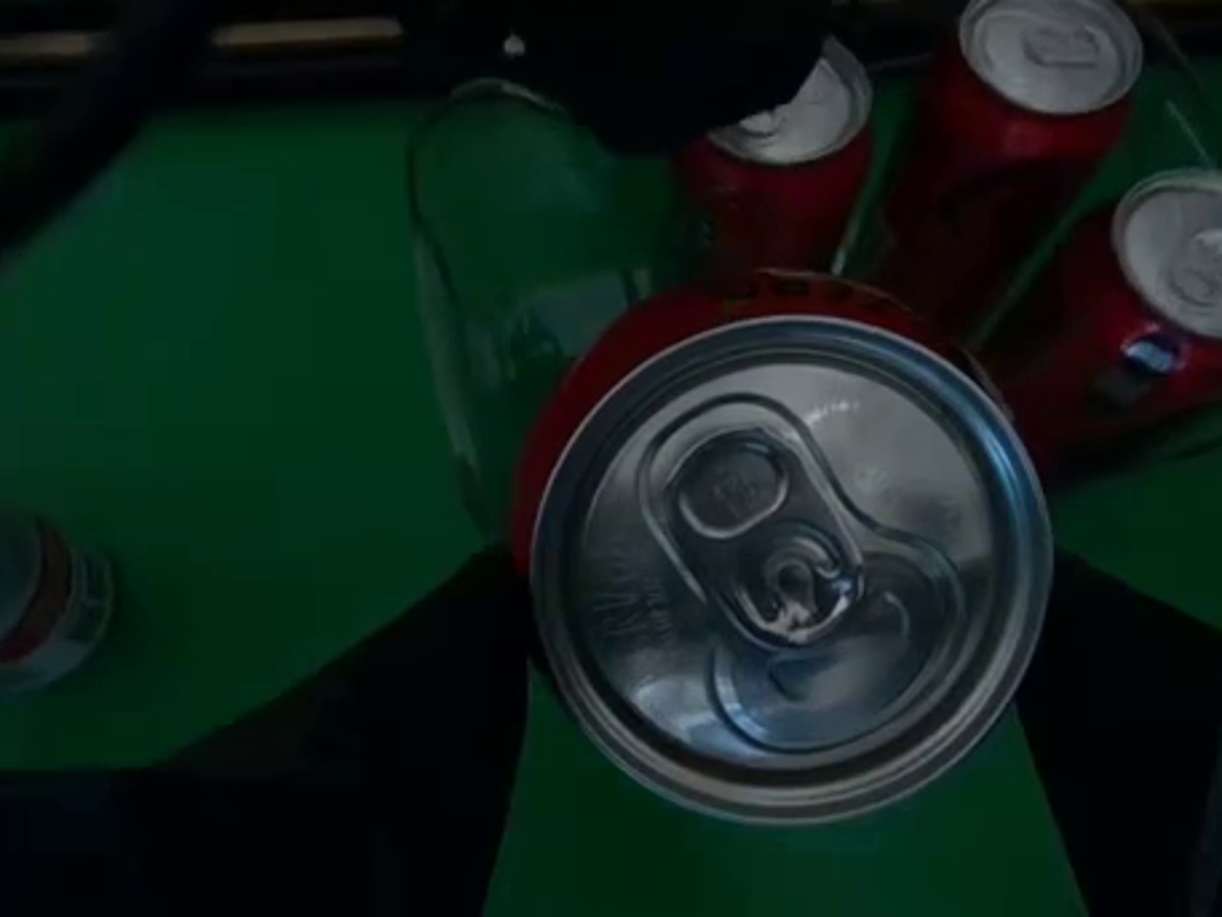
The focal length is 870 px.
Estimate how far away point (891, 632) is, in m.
0.089
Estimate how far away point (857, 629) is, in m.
0.089
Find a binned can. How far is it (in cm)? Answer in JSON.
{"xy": [782, 538], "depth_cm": 8.9}
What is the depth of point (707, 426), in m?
0.090
